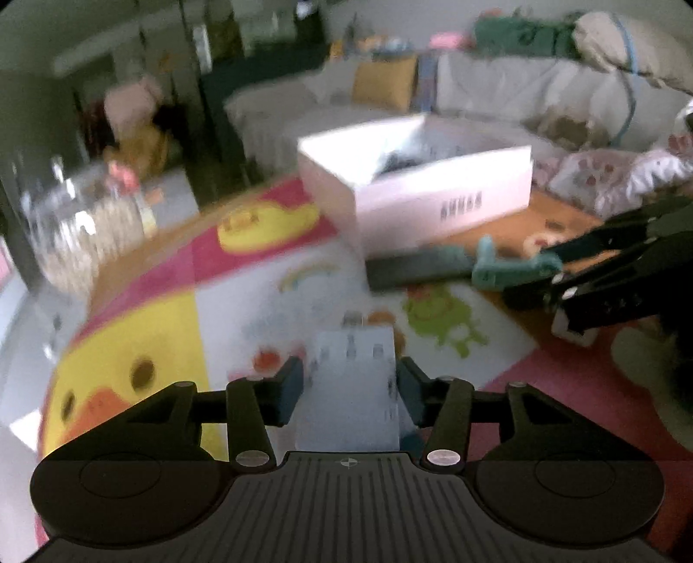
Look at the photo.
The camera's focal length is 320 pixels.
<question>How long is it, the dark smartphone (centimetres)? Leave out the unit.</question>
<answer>8.5</answer>
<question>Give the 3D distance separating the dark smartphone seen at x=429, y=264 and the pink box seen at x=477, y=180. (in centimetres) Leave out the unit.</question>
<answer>9.6</answer>
